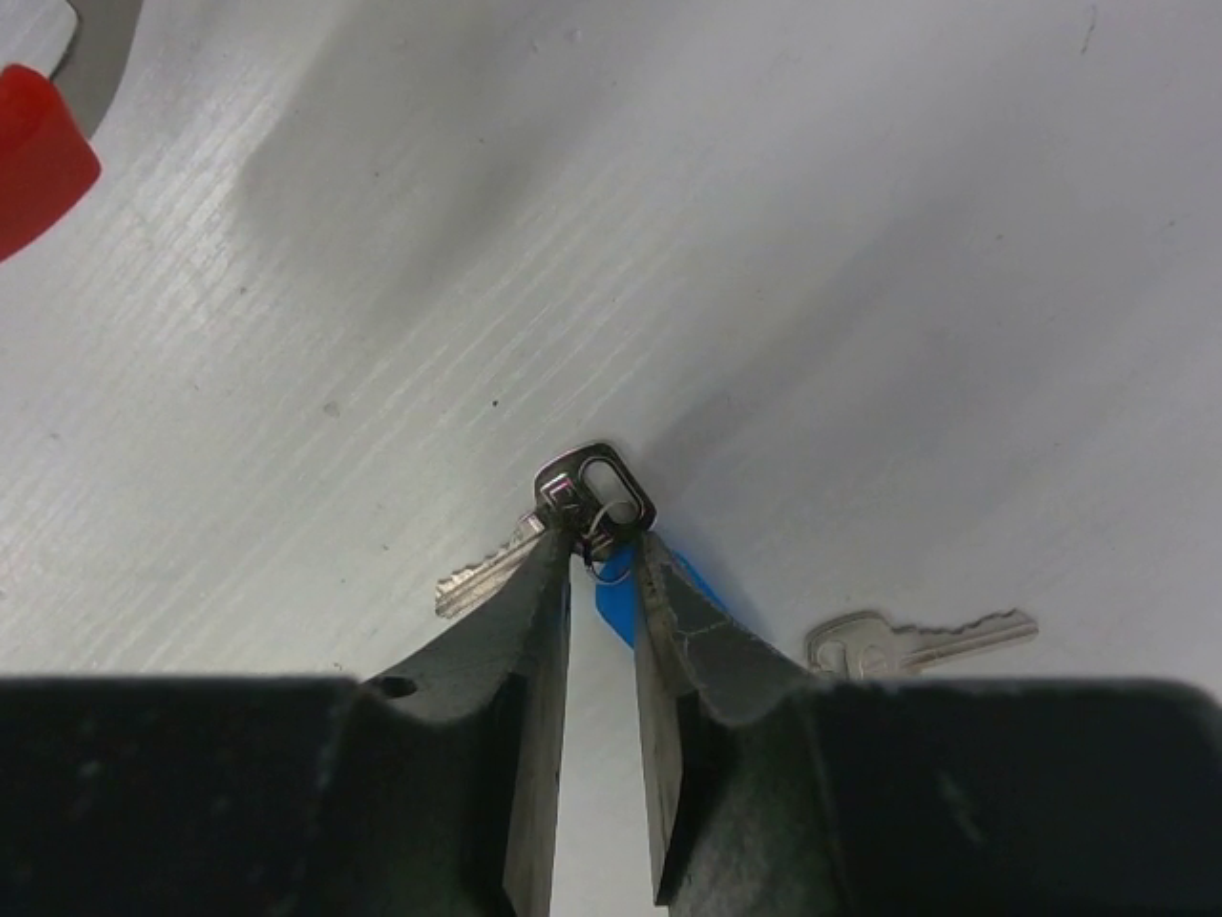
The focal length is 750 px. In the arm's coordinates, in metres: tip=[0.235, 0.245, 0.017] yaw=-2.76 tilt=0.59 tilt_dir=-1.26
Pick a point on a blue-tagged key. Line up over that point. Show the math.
Blue-tagged key: pixel (596, 484)
Spot straight below the gripper: (600, 534)
Error right in the image: about -0.001 m
Error up in the image: about 0.011 m
Image right, in the arm's axes = (cos(yaw), sin(yaw)) = (cos(-2.76), sin(-2.76)) = (-0.928, -0.372)
Image up, in the arm's axes = (-sin(yaw), cos(yaw)) = (0.372, -0.928)
Move = error right * image right + error up * image up = -0.001 * (-0.928, -0.372) + 0.011 * (0.372, -0.928) = (0.005, -0.010) m
New position = tip + move = (0.235, 0.245) + (0.005, -0.010) = (0.240, 0.235) m
Length of the move = sqrt(0.005^2 + (-0.010)^2) = 0.011 m
Lined up before moving (within 0.02 m)? 0.011 < 0.02, so yes
